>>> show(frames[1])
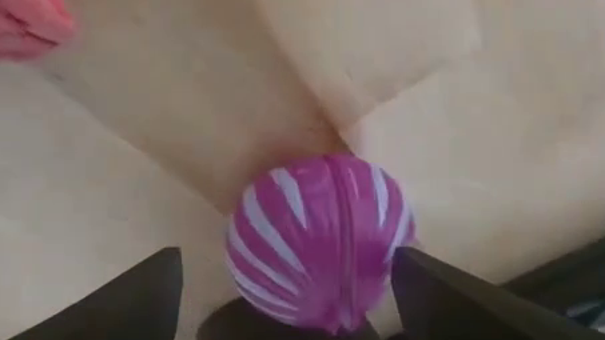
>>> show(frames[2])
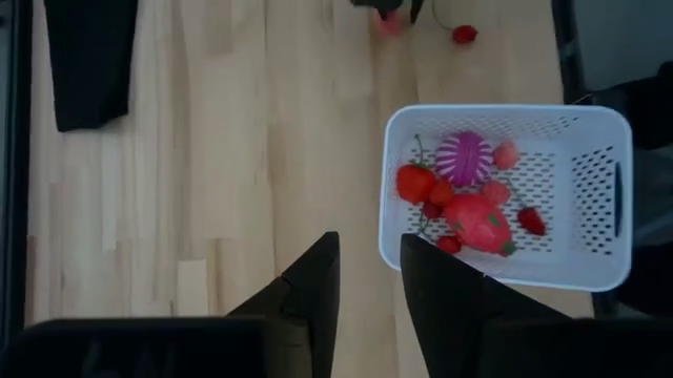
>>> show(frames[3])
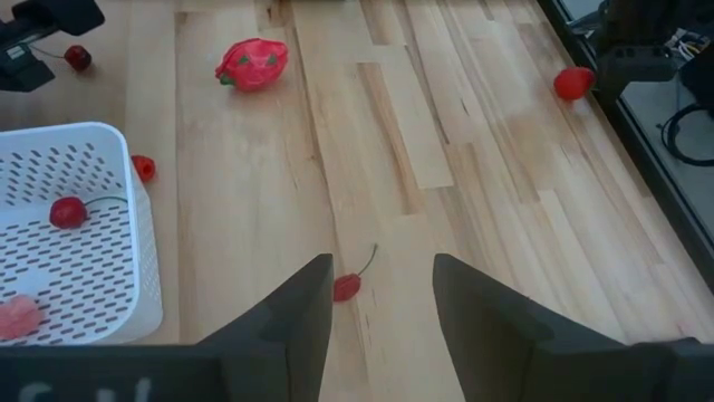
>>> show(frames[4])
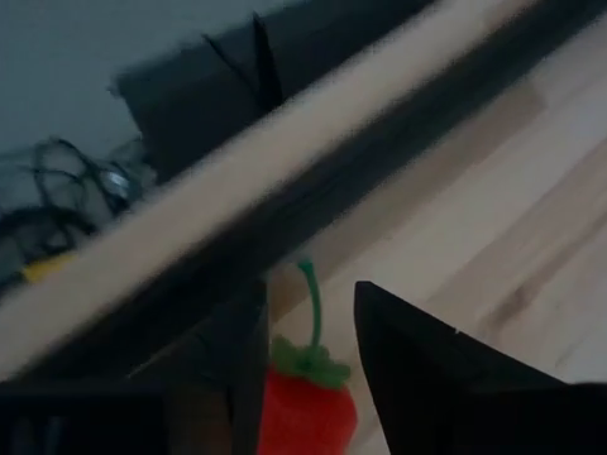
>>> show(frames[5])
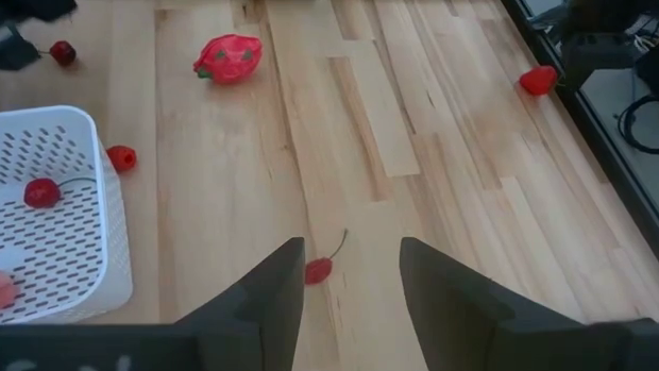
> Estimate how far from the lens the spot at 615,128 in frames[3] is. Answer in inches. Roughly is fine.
The depth of the spot at 615,128 in frames[3] is 18 in.
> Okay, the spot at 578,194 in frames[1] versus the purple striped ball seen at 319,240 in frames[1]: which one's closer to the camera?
In the comparison between the spot at 578,194 in frames[1] and the purple striped ball seen at 319,240 in frames[1], the closer to the camera is the purple striped ball seen at 319,240 in frames[1].
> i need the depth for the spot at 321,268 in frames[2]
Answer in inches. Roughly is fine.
The distance between the lens and the spot at 321,268 in frames[2] is 3 in.
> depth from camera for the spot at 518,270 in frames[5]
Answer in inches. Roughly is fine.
Relative to the camera, the spot at 518,270 in frames[5] sits at a depth of 14 in.
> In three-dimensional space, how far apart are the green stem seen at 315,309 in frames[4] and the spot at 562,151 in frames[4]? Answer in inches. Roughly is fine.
The distance of the green stem seen at 315,309 in frames[4] from the spot at 562,151 in frames[4] is about 5 in.
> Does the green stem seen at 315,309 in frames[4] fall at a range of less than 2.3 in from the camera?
No
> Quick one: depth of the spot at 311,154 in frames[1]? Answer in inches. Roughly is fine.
In camera coordinates, the spot at 311,154 in frames[1] has a depth of 5 in.
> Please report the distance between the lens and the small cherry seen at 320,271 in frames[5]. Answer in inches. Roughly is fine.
In camera coordinates, the small cherry seen at 320,271 in frames[5] has a depth of 12 in.
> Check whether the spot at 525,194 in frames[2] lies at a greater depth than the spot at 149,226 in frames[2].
No
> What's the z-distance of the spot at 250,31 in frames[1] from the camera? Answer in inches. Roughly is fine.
The camera sees the spot at 250,31 in frames[1] at a depth of 4 in.
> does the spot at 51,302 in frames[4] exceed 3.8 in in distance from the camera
Yes
